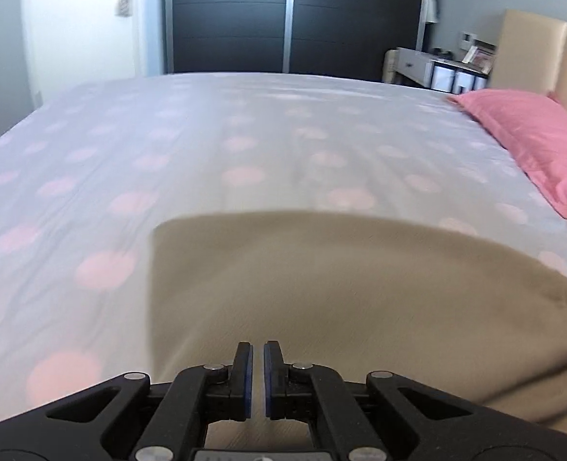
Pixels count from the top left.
Of pixel (x=87, y=305) and pixel (x=0, y=93), the camera is farther from pixel (x=0, y=93).
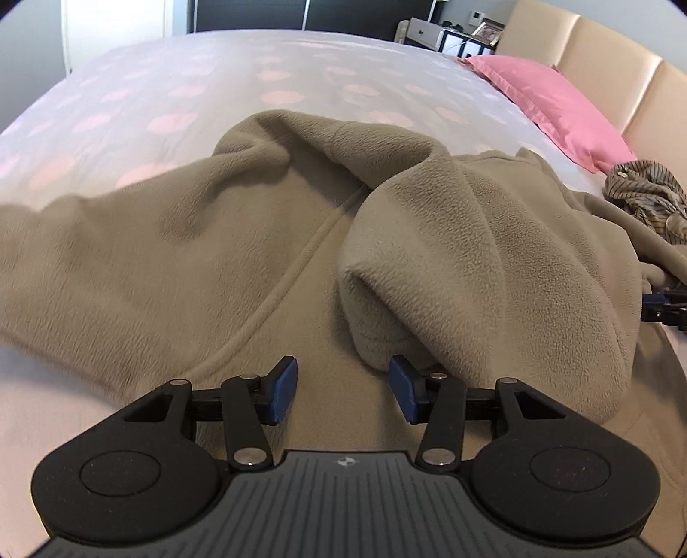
Of pixel (x=183, y=102) and pixel (x=133, y=484), the camera is farther from pixel (x=183, y=102).
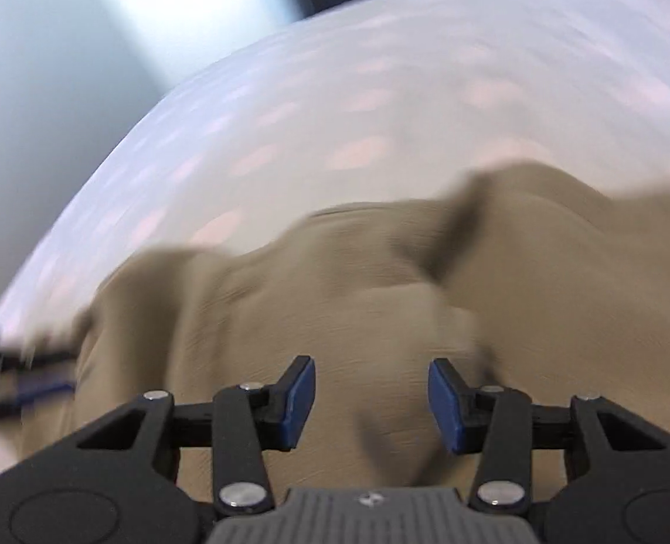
Of pixel (x=38, y=160) and pixel (x=112, y=77), the camera is farther from pixel (x=112, y=77).
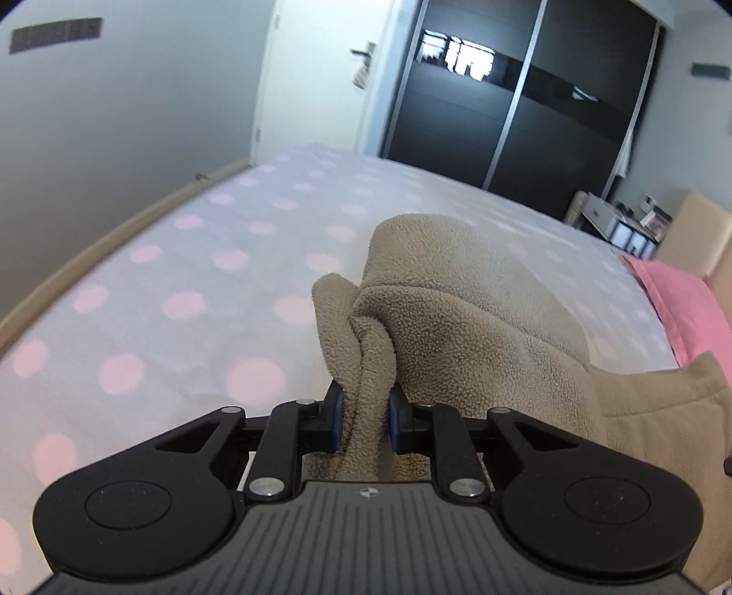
Of pixel (x=557, y=165) and pixel (x=660, y=359), the camera is farther from pixel (x=557, y=165).
